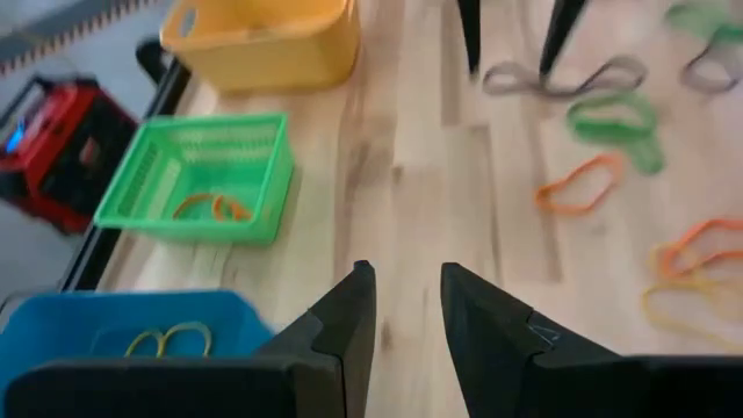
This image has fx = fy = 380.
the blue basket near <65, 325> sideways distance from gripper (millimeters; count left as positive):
+253
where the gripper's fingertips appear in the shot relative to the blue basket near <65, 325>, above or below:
above
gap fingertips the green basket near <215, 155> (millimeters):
329
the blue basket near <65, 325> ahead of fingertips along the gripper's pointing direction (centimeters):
14.6
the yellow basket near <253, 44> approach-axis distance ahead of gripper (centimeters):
29.8
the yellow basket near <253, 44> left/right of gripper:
left
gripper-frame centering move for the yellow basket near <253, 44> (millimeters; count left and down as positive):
(+128, -85)
